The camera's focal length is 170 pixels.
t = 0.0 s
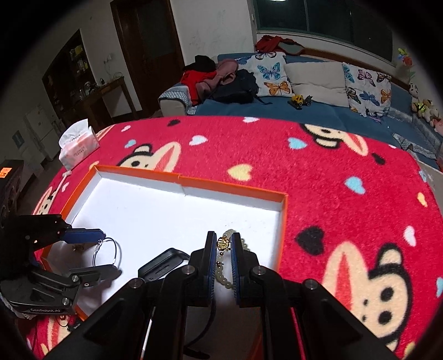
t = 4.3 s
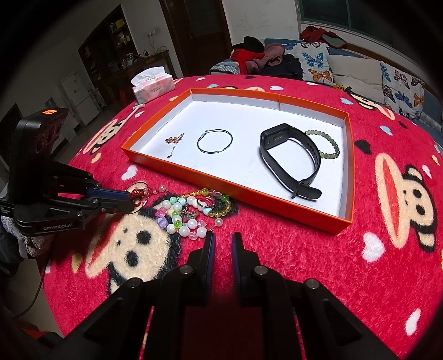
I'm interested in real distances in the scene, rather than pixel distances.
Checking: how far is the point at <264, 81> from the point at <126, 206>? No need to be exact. approximately 16 in
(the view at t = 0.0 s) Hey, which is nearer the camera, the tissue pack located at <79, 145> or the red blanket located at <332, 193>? the red blanket
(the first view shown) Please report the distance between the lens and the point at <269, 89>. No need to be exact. approximately 46 in
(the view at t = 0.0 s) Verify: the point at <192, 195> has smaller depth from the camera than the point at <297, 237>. nope
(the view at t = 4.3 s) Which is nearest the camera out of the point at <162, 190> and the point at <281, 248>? the point at <281, 248>
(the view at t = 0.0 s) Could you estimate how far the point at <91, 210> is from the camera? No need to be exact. approximately 8 in
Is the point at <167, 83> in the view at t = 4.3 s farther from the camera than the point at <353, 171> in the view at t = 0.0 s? yep
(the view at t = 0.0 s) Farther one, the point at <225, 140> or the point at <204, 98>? the point at <204, 98>
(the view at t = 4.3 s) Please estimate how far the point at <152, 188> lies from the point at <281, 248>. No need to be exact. approximately 6 in
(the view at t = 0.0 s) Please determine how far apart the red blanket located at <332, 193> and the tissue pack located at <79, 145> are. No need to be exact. approximately 21 in
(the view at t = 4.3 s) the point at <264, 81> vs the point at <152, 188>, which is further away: the point at <264, 81>
